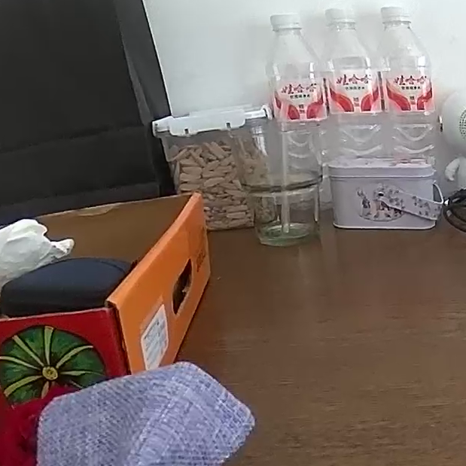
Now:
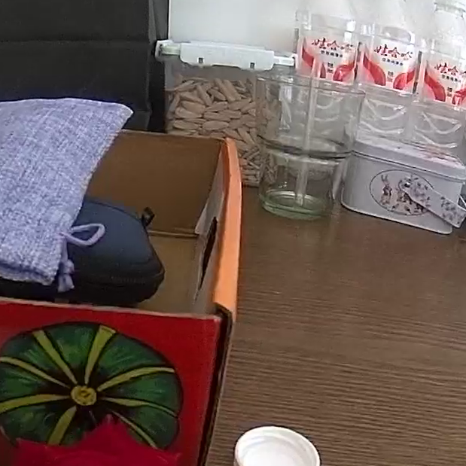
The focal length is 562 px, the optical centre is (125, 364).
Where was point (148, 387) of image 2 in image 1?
[83, 360]
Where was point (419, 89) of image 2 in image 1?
[386, 105]
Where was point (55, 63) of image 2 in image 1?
[76, 157]
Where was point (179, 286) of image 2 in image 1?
hidden
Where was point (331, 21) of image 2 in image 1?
[295, 67]
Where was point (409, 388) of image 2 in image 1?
[336, 353]
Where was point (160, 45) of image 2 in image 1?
[155, 125]
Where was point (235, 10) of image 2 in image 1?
[219, 78]
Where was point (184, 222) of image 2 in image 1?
hidden
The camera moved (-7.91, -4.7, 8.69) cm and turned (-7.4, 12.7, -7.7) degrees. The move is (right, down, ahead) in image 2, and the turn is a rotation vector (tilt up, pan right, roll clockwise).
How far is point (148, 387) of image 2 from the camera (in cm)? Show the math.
Match in image 1: (83, 360)
Lens distortion: small
With the camera's turn undone = (83, 360) rotated by (7.4, -12.7, 7.7) degrees = (-41, 270)
Disparity in x = -41 - 148 = -189 px
Pixels from centre = -41 - 125 = -166 px
Depth = (focal length * move right - pixels from centre * move ahead) / disparity = (562 * (-7.91) - (-166) * 8.69) / (-189) = (-4445.42 - (-1442.54)) / (-189) = -3002.88 / (-189) = 15.9 cm
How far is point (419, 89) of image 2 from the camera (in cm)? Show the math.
Match in image 1: (386, 105)
Lens distortion: too large to triangulate
Depth ≈ 44.3 cm
